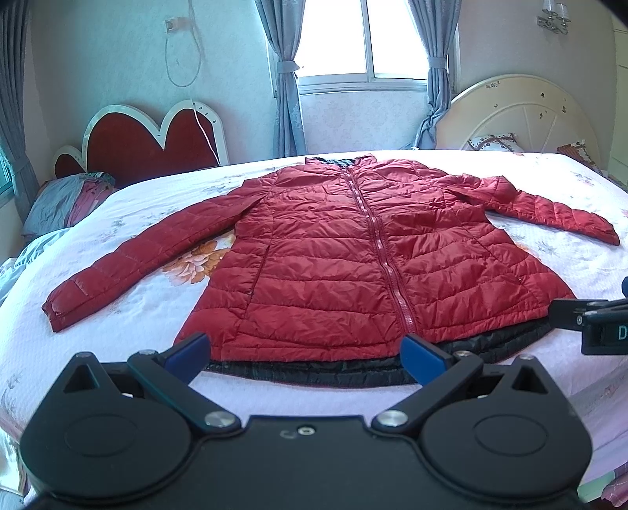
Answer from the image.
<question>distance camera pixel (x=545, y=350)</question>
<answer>21.1 cm</answer>
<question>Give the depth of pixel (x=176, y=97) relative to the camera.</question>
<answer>130.2 cm</answer>
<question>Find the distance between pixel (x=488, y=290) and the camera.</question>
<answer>27.1 cm</answer>
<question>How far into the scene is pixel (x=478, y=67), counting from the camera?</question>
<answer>121.1 cm</answer>
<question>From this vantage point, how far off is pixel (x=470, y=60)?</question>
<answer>119.5 cm</answer>
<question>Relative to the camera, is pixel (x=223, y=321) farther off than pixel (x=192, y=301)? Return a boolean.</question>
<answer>false</answer>
